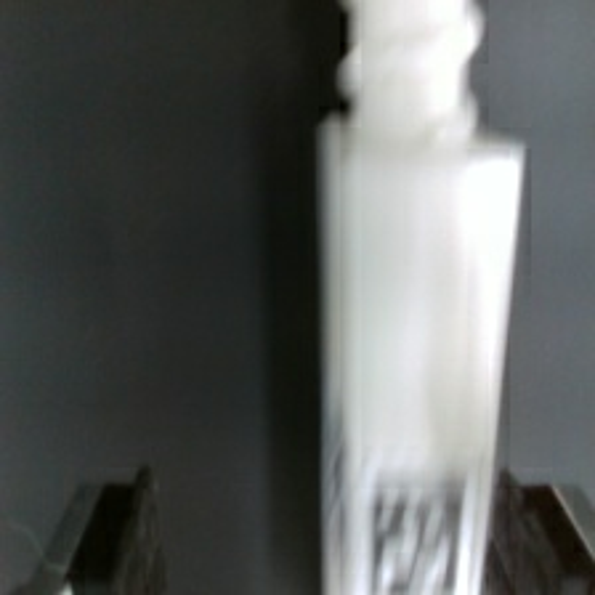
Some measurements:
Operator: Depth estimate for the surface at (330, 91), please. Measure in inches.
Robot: 4.0 inches.
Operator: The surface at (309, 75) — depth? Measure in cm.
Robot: 10.0 centimetres.
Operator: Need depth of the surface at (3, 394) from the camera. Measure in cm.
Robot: 10.5 centimetres.
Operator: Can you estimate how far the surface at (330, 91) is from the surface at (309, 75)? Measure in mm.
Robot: 6 millimetres.
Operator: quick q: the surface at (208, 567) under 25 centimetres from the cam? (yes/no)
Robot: Yes.
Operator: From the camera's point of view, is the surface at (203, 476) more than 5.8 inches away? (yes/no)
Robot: No.
